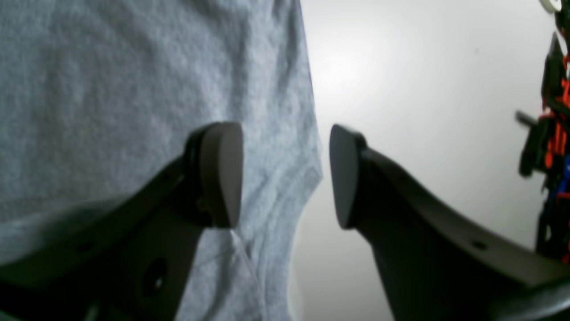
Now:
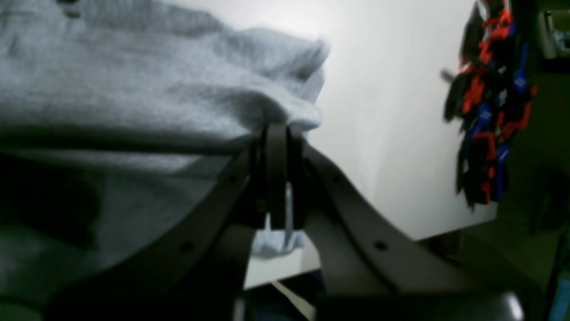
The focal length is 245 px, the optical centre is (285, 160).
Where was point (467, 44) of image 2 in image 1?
[547, 83]
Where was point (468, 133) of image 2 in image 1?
[551, 192]
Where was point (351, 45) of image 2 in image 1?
[376, 97]
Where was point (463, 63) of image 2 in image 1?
[544, 105]
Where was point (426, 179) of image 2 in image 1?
hidden
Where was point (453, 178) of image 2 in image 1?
[529, 247]
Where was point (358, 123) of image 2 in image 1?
hidden
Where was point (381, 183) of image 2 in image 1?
hidden
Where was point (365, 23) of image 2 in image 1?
[397, 71]
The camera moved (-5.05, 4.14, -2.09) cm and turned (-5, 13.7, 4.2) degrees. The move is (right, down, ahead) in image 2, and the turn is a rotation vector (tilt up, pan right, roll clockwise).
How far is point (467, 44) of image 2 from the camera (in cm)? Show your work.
In image 1: (547, 83)
Lens distortion: too large to triangulate
Estimated depth ≈ 46.7 cm
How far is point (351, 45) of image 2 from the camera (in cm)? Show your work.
In image 1: (376, 97)
Lens distortion: small
With the camera's turn undone = (376, 97) rotated by (5, -13.7, -4.2) degrees = (310, 73)
Shift in x = 310 - 351 = -41 px
Pixels from centre = 310 - 285 = 25 px
Depth = (focal length * move right - pixels from centre * move ahead) / shift = (245 * (-5.05) - 25 * (-2.09)) / (-41) = (-1237.25 - (-52.25)) / (-41) = -1185 / (-41) = 28.9 cm
